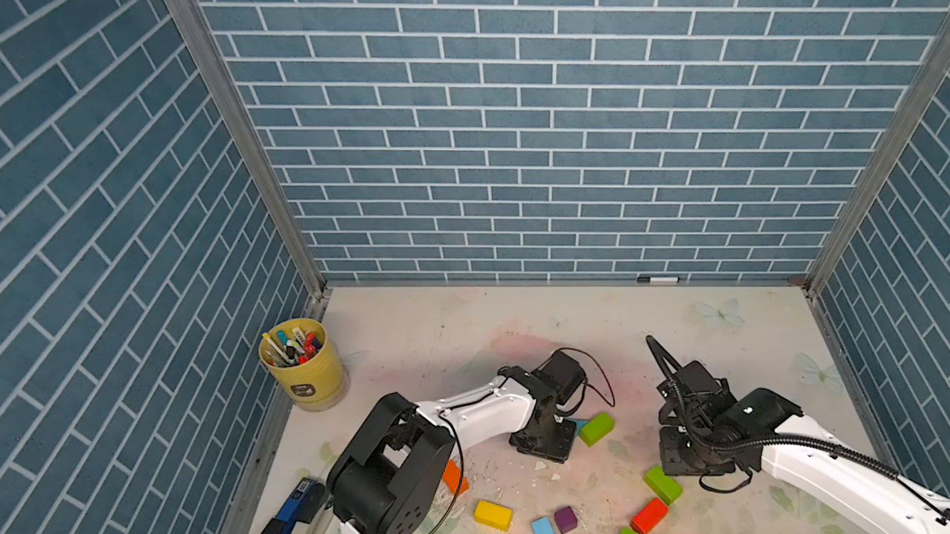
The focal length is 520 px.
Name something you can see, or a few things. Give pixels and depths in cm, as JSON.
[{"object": "yellow block", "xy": [498, 517], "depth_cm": 87.1}, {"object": "purple cube block", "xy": [567, 520], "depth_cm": 86.3}, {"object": "red block", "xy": [644, 522], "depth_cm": 85.7}, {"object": "yellow pen cup", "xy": [297, 351], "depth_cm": 97.7}]
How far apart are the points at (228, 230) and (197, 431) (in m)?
0.35
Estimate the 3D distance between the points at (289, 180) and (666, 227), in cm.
79.0
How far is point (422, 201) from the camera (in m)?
1.10
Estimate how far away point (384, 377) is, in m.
1.07
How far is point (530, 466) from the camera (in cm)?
94.7
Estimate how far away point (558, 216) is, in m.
1.13
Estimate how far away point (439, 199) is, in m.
1.10
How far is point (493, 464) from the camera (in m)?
0.95
